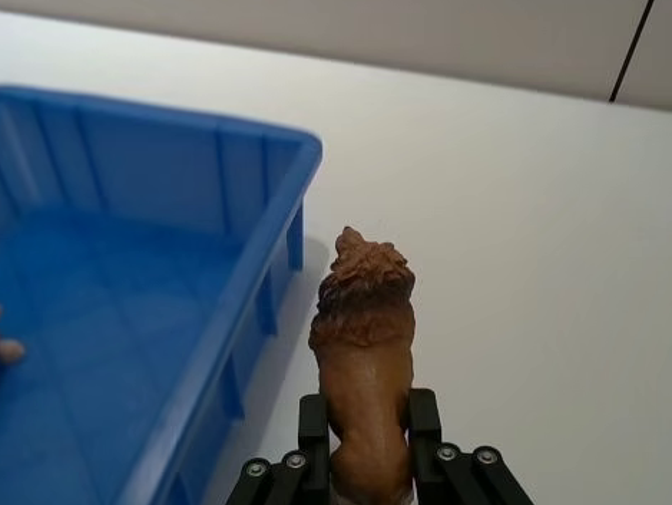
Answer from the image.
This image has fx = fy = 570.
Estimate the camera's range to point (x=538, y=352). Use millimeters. 275mm
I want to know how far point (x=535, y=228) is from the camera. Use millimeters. 347mm
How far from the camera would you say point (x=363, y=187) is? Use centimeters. 37.0cm
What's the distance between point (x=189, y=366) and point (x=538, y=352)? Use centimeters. 17.8cm
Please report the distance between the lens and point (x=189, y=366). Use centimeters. 17.2cm
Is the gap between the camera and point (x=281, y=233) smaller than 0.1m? no
